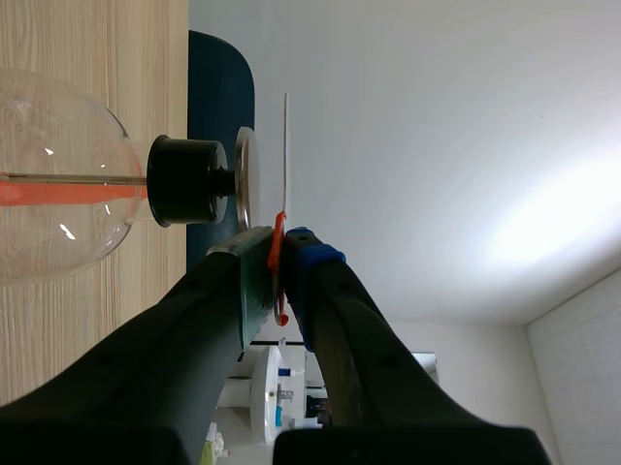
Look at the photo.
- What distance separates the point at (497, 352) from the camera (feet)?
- approximately 8.0 feet
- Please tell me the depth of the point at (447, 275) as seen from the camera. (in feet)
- approximately 6.3 feet
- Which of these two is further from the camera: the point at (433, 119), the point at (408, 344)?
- the point at (408, 344)
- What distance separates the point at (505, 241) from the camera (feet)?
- approximately 5.4 feet
